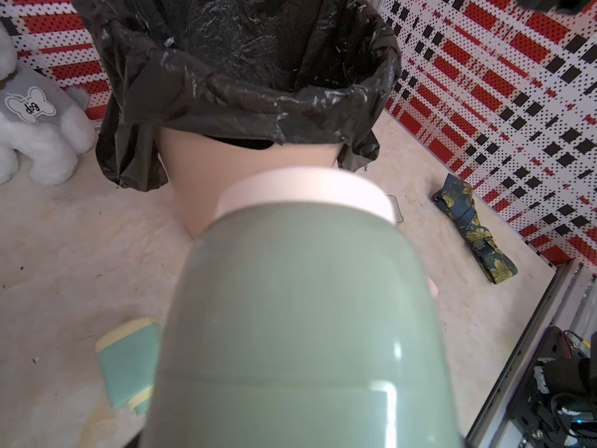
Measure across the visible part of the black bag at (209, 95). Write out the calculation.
True size ≈ 19.8 cm
Endpoints: (112, 95), (388, 95)
Size in pixels = 388 - 112 = 276 px
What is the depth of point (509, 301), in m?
0.471
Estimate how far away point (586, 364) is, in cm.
33.8
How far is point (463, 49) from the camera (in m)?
0.569
